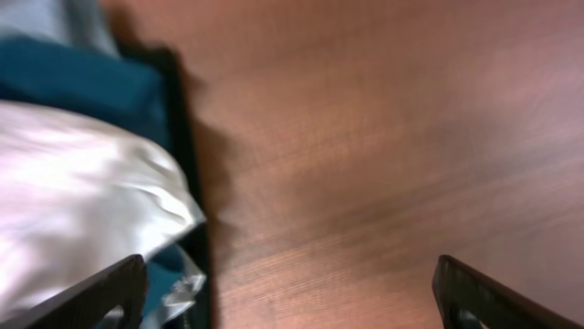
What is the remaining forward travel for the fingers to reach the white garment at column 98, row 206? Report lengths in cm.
~5.6 centimeters
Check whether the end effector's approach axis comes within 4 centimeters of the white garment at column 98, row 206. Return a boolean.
False
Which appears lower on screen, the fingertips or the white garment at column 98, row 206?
The fingertips
